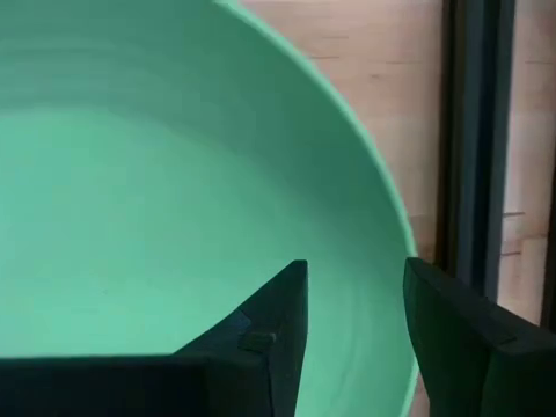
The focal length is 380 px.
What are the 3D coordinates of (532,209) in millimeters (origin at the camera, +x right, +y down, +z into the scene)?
(120, 0, 164)

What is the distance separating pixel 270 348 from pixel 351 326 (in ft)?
0.369

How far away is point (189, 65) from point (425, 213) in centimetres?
11.8

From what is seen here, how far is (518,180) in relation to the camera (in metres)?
0.162

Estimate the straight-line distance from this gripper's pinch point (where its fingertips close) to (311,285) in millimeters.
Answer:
60

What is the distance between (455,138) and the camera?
0.152 m

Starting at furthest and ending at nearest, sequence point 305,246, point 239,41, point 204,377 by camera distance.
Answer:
point 305,246 → point 239,41 → point 204,377

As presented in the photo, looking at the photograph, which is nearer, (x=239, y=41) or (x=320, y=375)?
(x=239, y=41)

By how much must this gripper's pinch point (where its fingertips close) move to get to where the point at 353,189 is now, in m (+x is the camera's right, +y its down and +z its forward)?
(0.009, -0.027, 0.044)

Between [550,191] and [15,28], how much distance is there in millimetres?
229

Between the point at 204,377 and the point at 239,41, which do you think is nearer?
the point at 204,377

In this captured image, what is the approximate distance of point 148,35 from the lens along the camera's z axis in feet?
0.470

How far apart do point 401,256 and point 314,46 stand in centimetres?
9.4

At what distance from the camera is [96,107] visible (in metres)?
0.153

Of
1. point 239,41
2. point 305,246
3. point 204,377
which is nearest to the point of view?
point 204,377

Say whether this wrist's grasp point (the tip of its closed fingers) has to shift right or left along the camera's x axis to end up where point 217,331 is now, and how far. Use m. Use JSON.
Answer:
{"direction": "left", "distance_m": 0.033}

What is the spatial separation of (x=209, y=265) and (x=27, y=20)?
0.112 m

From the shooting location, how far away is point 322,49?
0.156 meters

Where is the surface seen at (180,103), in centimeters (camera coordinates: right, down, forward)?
(-3.8, -4.1, 15.2)

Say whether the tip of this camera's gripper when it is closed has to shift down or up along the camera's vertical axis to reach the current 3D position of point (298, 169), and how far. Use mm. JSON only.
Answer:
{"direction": "up", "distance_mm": 35}

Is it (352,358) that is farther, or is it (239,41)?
(352,358)

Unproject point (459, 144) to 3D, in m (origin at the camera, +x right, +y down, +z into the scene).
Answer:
(0.076, -0.027, 0.149)

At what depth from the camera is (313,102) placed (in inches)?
5.75

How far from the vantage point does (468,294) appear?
2.95 inches

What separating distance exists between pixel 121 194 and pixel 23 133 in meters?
0.041

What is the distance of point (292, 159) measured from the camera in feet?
0.509

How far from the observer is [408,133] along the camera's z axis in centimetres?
16.1
